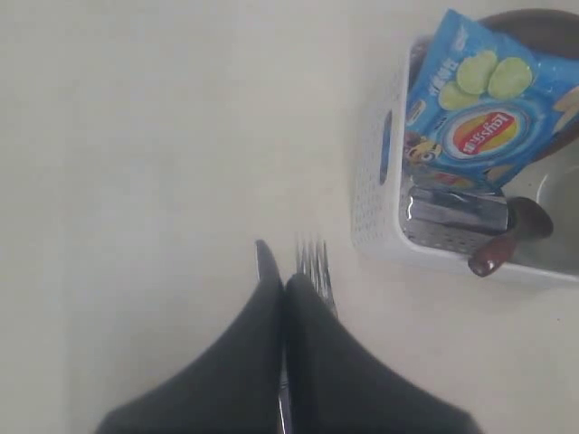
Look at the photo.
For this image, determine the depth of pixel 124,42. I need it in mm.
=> 344 mm
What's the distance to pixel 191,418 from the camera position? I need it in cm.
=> 5.3 cm
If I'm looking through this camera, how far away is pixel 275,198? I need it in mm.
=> 344 mm
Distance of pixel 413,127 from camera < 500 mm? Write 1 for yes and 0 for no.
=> 1
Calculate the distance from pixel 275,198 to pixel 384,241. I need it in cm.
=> 9.9 cm
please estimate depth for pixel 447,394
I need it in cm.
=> 34.1 cm
